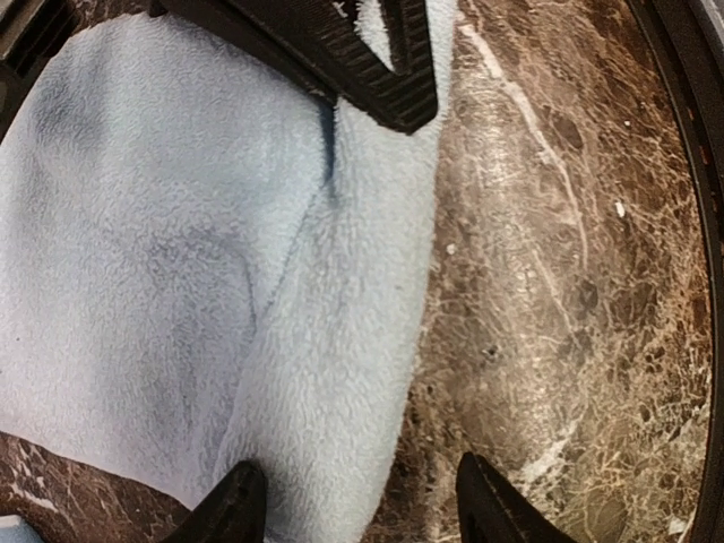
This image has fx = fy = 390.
Is the spot at (360, 516) in front of the spot at (102, 389), as seen from the camera? Answer yes or no.
=> yes
Estimate, in the real 3D scene, the distance from the spot at (574, 258) to the spot at (102, 389). (in centimetres) Number only.
=> 16.9
Can you tell how far the spot at (574, 258) is from the camera in centimetres? Number only.
=> 11.1
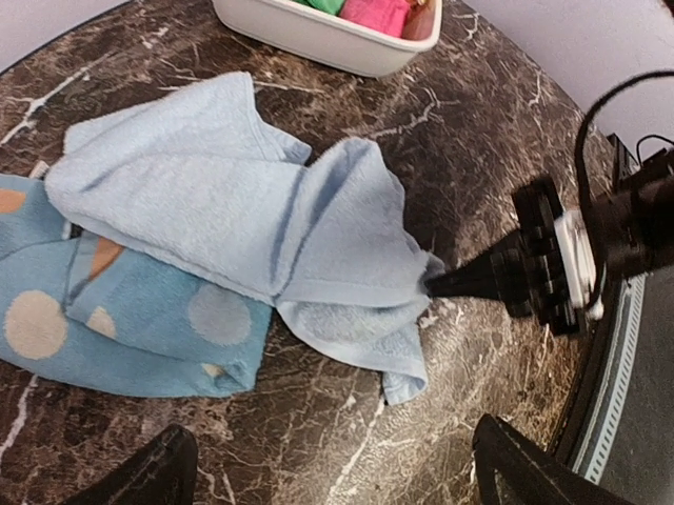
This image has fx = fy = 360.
Is the spot at (125, 83) in front of the spot at (630, 256), as seen from the camera? Answer yes or no.
=> no
Estimate, in the real 3D scene, the distance from the spot at (125, 83) to the spot at (285, 182). (in centimetres) Number only.
=> 20.9
Can you tell how far the spot at (328, 242) is from the camera in centimetres? Number only.
=> 23.0
